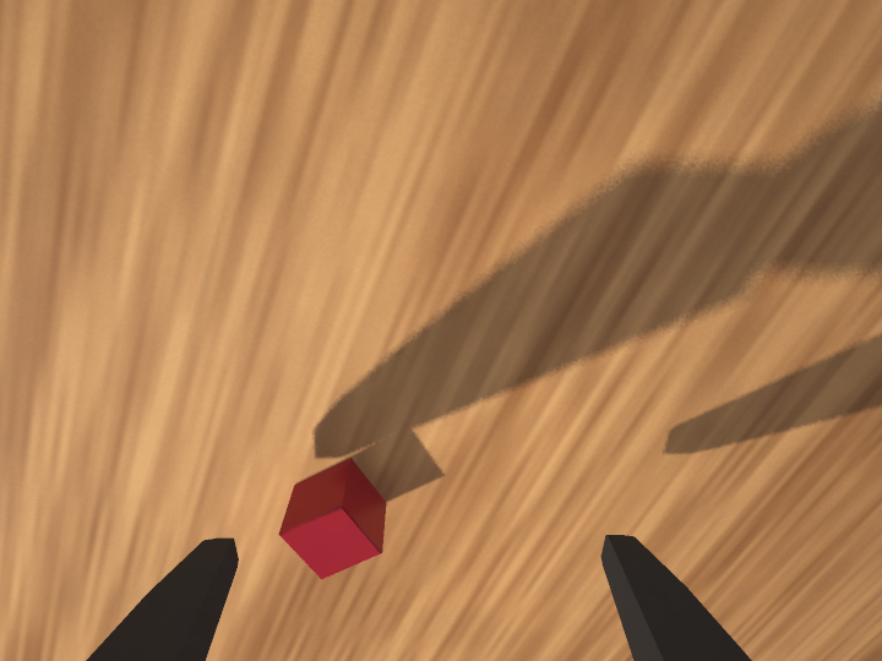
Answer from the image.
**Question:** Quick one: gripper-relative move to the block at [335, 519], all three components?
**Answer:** Left: 2.2 centimetres / up: 0.5 centimetres / forward: 0.5 centimetres.

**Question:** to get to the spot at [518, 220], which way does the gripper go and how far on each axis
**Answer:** Right: 2.4 centimetres / up: 7.6 centimetres / forward: 2.7 centimetres.

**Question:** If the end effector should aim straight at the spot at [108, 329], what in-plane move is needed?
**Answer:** Left: 7.8 centimetres / up: 5.0 centimetres.

